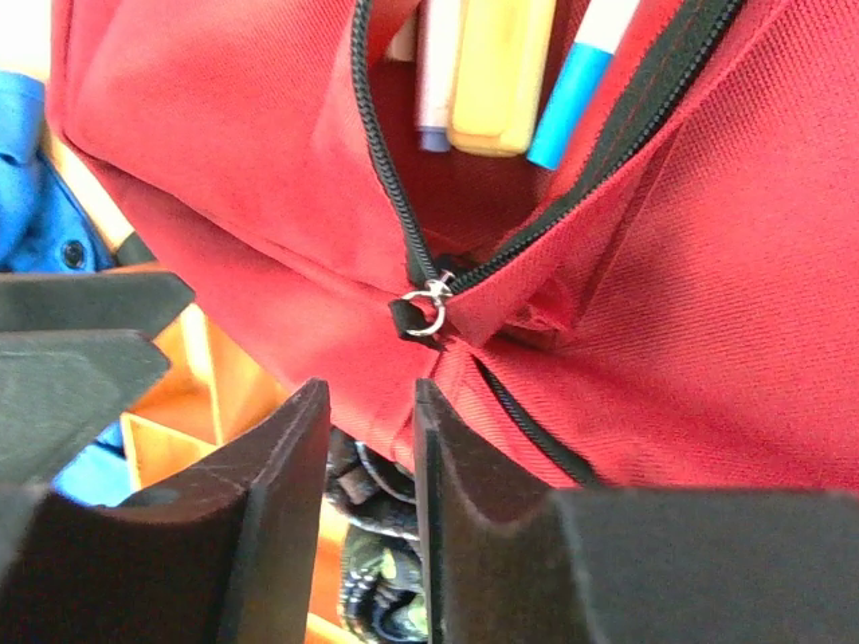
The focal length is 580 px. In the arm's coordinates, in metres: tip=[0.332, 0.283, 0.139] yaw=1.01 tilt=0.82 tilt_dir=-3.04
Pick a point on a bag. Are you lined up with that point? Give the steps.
Bag: pixel (705, 336)
Going straight down, the gripper lands at: (448, 352)
Offset right in the picture ≈ 0.070 m
Offset up in the picture ≈ 0.016 m
Picture right, in the arm's axes = (cos(yaw), sin(yaw)) = (cos(1.01), sin(1.01)) = (0.532, 0.847)
Picture up, in the arm's axes = (-sin(yaw), cos(yaw)) = (-0.847, 0.532)
Move = offset right × picture right + offset up × picture up = 0.070 × (0.532, 0.847) + 0.016 × (-0.847, 0.532) = (0.024, 0.068) m
Target = tip + move = (0.332, 0.283) + (0.024, 0.068) = (0.356, 0.351) m
Distance to move = √(0.024² + 0.068²) = 0.072 m
Lined up (within 0.02 m)? 0.072 ≥ 0.02, so no
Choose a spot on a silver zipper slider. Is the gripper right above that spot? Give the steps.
Silver zipper slider: pixel (435, 291)
Going straight down, the gripper lands at: (448, 352)
Offset right in the picture ≈ 0.012 m (as if seen from straight overhead; perspective puts the point's pixel left of the landing spot)
Offset up in the picture ≈ 0.026 m
Picture right, in the arm's axes = (cos(yaw), sin(yaw)) = (cos(1.01), sin(1.01)) = (0.532, 0.847)
Picture up, in the arm's axes = (-sin(yaw), cos(yaw)) = (-0.847, 0.532)
Move = offset right × picture right + offset up × picture up = 0.012 × (0.532, 0.847) + 0.026 × (-0.847, 0.532) = (-0.016, 0.024) m
Target = tip + move = (0.332, 0.283) + (-0.016, 0.024) = (0.316, 0.307) m
Distance to move = √((-0.016)² + 0.024²) = 0.029 m
Lined up (within 0.02 m)? 0.029 ≥ 0.02, so no
